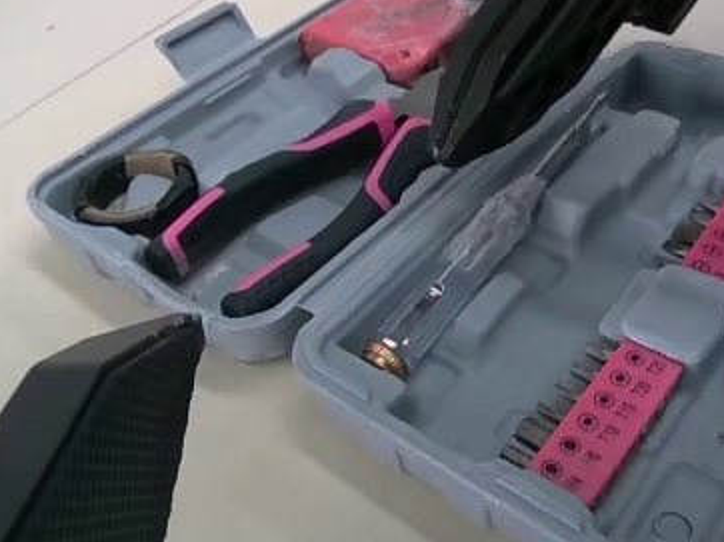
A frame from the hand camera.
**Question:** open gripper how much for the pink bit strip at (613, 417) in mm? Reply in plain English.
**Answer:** Width-wise, the pink bit strip at (613, 417) comes in at 16 mm.

